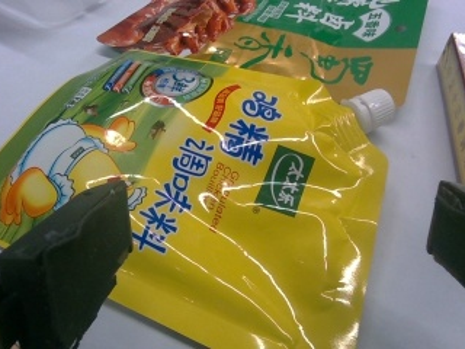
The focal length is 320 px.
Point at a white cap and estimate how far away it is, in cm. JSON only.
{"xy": [374, 108], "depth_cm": 16.6}
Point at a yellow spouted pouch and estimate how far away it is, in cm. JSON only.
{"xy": [247, 163], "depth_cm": 15.2}
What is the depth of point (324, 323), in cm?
11.9
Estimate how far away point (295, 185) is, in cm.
14.7
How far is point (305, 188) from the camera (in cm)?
14.7
